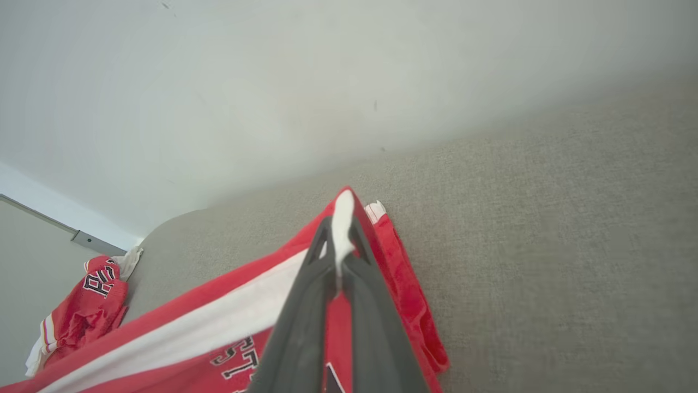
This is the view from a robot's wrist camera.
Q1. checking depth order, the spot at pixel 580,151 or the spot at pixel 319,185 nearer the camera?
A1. The nearer one is the spot at pixel 580,151.

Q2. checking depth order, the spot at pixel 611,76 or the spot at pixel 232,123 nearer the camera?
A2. The nearer one is the spot at pixel 611,76.

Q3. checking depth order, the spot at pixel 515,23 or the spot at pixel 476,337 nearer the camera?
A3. The nearer one is the spot at pixel 476,337.

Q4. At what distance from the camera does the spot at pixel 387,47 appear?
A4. About 13.7 inches from the camera.

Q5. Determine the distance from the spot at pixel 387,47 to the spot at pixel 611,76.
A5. Best guess: 11.3 inches.

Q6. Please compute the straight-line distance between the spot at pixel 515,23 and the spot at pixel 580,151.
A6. ~8.0 inches

